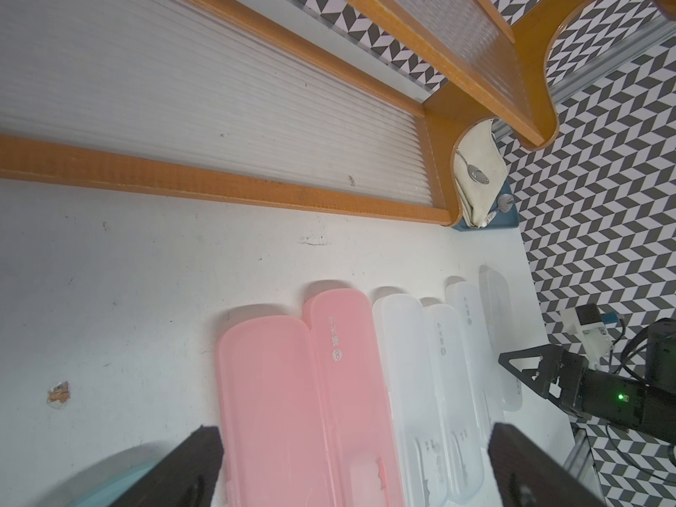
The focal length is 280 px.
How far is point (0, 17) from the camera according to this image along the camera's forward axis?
0.18 meters

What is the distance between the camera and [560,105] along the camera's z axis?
2.252 feet

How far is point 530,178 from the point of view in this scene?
737mm

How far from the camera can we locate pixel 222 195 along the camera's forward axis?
0.729 feet

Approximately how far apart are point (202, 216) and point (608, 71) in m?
0.84

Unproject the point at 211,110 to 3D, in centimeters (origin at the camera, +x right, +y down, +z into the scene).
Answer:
(-10.9, -11.5, 25.4)

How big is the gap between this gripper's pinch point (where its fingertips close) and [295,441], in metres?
0.16

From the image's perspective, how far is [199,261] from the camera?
221mm

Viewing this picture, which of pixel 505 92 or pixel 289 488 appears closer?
pixel 289 488

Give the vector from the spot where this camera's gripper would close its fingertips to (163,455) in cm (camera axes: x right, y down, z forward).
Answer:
(-11.2, 6.4, 8.2)

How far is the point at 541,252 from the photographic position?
718 mm

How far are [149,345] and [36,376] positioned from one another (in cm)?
5.2

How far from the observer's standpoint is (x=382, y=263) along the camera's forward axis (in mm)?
357

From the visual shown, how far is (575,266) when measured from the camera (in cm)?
66.4

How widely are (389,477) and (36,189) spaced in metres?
0.34

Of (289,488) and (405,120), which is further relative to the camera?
(405,120)

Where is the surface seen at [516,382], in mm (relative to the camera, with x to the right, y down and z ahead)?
(309, 211, 478)

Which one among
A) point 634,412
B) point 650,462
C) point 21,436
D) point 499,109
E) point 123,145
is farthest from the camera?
point 650,462

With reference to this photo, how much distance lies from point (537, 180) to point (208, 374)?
2.740 feet

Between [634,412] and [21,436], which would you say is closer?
[21,436]

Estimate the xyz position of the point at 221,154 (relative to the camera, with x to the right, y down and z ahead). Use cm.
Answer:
(-9.9, -7.8, 24.9)

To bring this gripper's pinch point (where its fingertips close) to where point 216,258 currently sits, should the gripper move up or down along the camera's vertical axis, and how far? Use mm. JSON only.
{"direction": "up", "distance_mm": 51}

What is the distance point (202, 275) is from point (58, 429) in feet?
0.36

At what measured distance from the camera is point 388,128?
0.42m

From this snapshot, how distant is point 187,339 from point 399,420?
221 mm

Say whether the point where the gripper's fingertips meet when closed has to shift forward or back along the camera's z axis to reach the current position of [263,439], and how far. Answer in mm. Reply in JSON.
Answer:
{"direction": "forward", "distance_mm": 114}

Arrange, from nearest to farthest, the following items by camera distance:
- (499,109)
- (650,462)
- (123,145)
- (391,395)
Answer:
(123,145) → (499,109) → (391,395) → (650,462)
